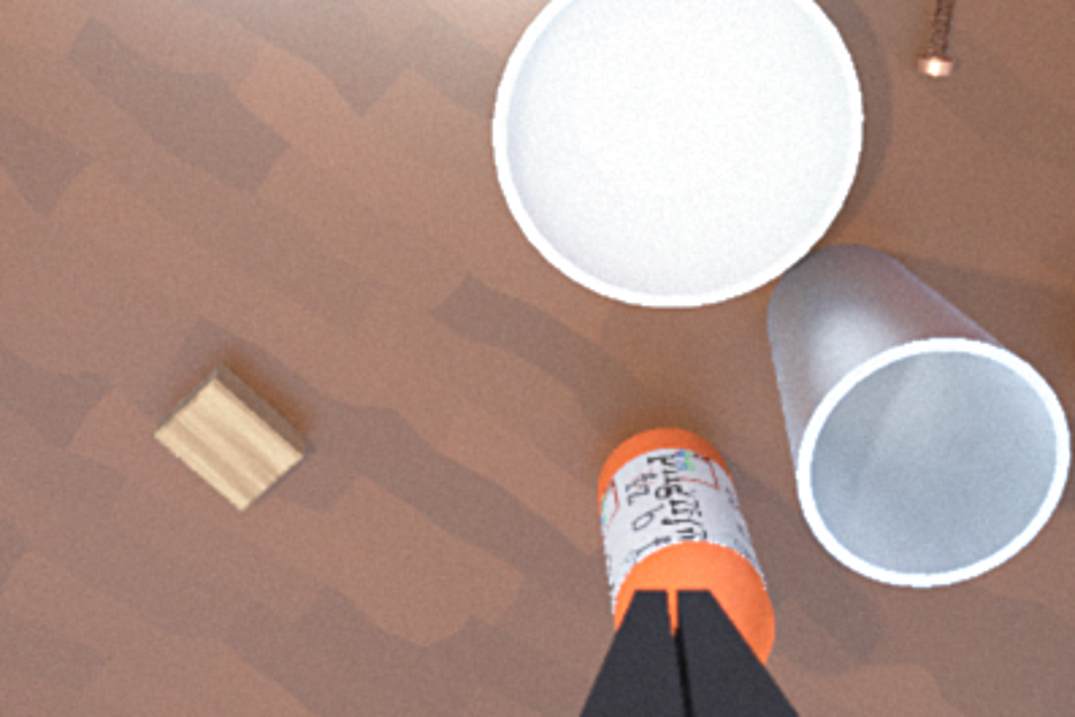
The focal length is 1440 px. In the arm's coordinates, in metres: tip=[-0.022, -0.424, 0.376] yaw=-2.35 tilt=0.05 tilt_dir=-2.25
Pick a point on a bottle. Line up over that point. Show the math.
Bottle: at (681, 528)
Going straight down, the gripper lands at: (552, 36)
Error right in the picture ≈ 0.036 m
Error up in the picture ≈ -0.140 m
Picture right, in the arm's axes = (cos(yaw), sin(yaw)) = (cos(-2.35), sin(-2.35)) = (-0.703, -0.711)
Picture up, in the arm's axes = (-sin(yaw), cos(yaw)) = (0.711, -0.703)
Move = error right × picture right + error up × picture up = 0.036 × (-0.703, -0.711) + (-0.140) × (0.711, -0.703) = (-0.125, 0.073) m
New position = tip + move = (-0.022, -0.424) + (-0.125, 0.073) = (-0.147, -0.351) m
Length of the move = √((-0.125)² + 0.073²) = 0.145 m
Already lined up (within 0.02 m)? 0.145 ≥ 0.02, so no
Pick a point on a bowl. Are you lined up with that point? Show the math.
Bowl: at (678, 128)
Going straight down, the gripper lands at: (552, 36)
Error right in the picture ≈ 0.040 m
Error up in the picture ≈ -0.033 m
Picture right, in the arm's axes = (cos(yaw), sin(yaw)) = (cos(-2.35), sin(-2.35)) = (-0.703, -0.711)
Picture up, in the arm's axes = (-sin(yaw), cos(yaw)) = (0.711, -0.703)
Move = error right × picture right + error up × picture up = 0.040 × (-0.703, -0.711) + (-0.033) × (0.711, -0.703) = (-0.052, -0.005) m
New position = tip + move = (-0.022, -0.424) + (-0.052, -0.005) = (-0.074, -0.429) m
Length of the move = √((-0.052)² + (-0.005)²) = 0.052 m
Lined up (within 0.02 m)? 0.052 ≥ 0.02, so no
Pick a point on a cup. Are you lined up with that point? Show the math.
Cup: at (913, 428)
Going straight down, the gripper lands at: (552, 36)
Error right in the picture ≈ 0.112 m
Error up in the picture ≈ -0.122 m
Picture right, in the arm's axes = (cos(yaw), sin(yaw)) = (cos(-2.35), sin(-2.35)) = (-0.703, -0.711)
Picture up, in the arm's axes = (-sin(yaw), cos(yaw)) = (0.711, -0.703)
Move = error right × picture right + error up × picture up = 0.112 × (-0.703, -0.711) + (-0.122) × (0.711, -0.703) = (-0.165, 0.006) m
New position = tip + move = (-0.022, -0.424) + (-0.165, 0.006) = (-0.187, -0.418) m
Length of the move = √((-0.165)² + 0.006²) = 0.165 m
Lined up (within 0.02 m)? 0.165 ≥ 0.02, so no
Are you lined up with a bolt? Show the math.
Bolt: at (940, 28)
Going straight down, the gripper lands at: (552, 36)
Error right in the picture ≈ 0.121 m
Error up in the picture ≈ -0.001 m
Picture right, in the arm's axes = (cos(yaw), sin(yaw)) = (cos(-2.35), sin(-2.35)) = (-0.703, -0.711)
Picture up, in the arm's axes = (-sin(yaw), cos(yaw)) = (0.711, -0.703)
Move = error right × picture right + error up × picture up = 0.121 × (-0.703, -0.711) + (-0.001) × (0.711, -0.703) = (-0.086, -0.085) m
New position = tip + move = (-0.022, -0.424) + (-0.086, -0.085) = (-0.108, -0.509) m
Length of the move = √((-0.086)² + (-0.085)²) = 0.121 m
Lined up (within 0.02 m)? 0.121 ≥ 0.02, so no
